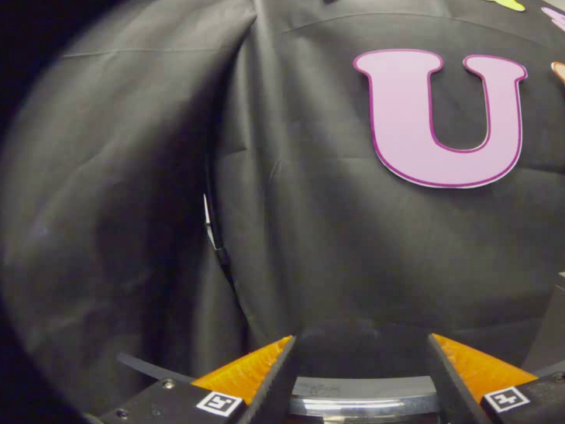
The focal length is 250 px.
> depth from camera for the surface at 552,245
Answer in cm. Format: JSON
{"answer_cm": 26.5}
> Of the surface at 497,81 and the surface at 482,329, which is a longer way from the camera? Format: JSON
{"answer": "surface at 482,329"}
> What distance separates the black cloth wall located at 300,243 from the camera (cm)? Format: JSON
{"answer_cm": 43.3}
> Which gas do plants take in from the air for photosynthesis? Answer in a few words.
Carbon dioxide
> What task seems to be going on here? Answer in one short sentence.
It isn't clear, but a gripper with nothing visibly in its grasp is facing a dark sheet with cutout decorations.
> Estimate how far from the lens the surface at 453,117 is. Answer in cm. Format: JSON
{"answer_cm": 32.0}
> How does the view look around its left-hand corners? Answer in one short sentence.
They are darkened by a curved black edge, as if seen through a round lens.
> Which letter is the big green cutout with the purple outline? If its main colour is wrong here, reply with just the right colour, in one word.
Pink
